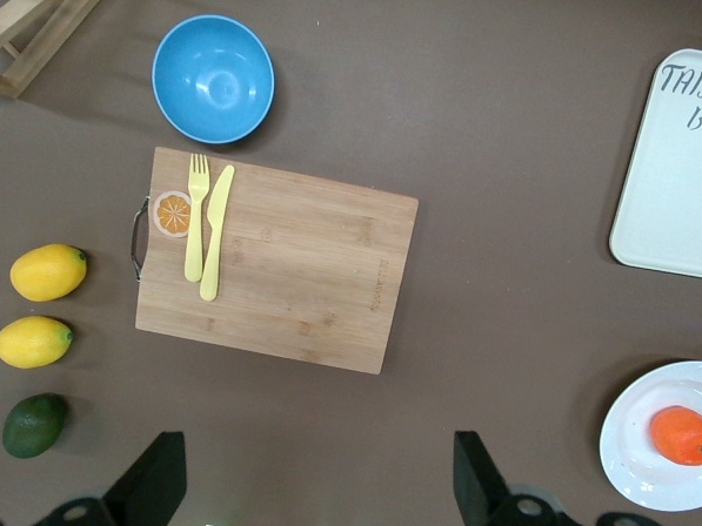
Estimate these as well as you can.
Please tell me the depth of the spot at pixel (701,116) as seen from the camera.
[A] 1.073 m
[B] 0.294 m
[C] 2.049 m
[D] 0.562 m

D

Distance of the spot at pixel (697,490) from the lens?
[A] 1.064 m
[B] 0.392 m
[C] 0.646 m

C

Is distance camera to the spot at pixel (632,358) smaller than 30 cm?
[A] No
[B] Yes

A

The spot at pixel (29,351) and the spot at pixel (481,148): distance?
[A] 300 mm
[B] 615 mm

B

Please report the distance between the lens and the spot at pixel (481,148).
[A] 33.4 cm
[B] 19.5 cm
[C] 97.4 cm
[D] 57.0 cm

D

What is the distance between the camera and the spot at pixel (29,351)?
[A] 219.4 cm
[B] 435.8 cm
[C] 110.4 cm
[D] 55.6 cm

D

